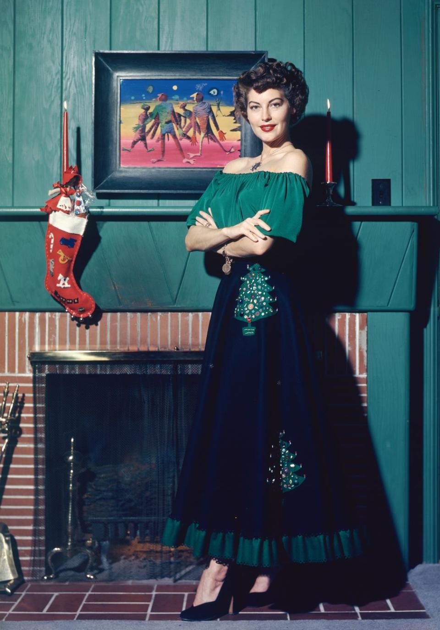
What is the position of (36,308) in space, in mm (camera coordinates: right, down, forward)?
(-675, -24, 2393)

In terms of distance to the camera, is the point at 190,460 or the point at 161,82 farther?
the point at 161,82

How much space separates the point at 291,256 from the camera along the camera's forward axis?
6.79ft

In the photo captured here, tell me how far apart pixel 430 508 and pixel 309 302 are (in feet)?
3.08

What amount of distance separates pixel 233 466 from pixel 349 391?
26.4 inches

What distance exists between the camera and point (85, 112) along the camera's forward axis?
245 cm

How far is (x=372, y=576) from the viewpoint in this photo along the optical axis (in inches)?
93.4

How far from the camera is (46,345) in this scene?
2432 millimetres

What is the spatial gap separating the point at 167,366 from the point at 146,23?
129 cm

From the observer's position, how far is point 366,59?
245 centimetres

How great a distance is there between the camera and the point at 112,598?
2242 millimetres

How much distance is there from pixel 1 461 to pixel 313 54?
1.92 meters

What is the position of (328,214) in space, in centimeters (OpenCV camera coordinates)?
(38, -35, 229)

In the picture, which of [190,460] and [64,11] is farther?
[64,11]

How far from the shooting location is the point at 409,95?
2457 millimetres

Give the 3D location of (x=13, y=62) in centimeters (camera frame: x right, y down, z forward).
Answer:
(-77, -95, 245)

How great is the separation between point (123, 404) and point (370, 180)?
49.3 inches

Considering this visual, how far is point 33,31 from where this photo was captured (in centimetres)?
244

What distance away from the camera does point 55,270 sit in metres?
2.30

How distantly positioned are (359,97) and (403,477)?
1.42m
